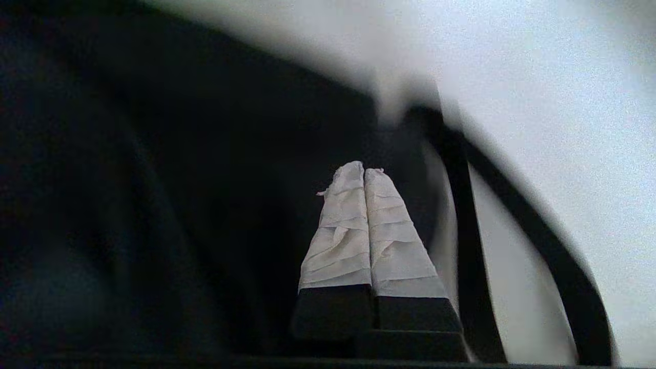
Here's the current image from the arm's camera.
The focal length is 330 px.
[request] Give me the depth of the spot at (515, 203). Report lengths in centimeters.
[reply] Roughly 32.4 centimeters
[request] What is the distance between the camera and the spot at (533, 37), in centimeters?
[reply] Roughly 41.2 centimeters
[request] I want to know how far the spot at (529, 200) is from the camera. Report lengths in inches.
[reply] Roughly 13.0 inches
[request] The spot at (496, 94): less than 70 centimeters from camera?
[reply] Yes
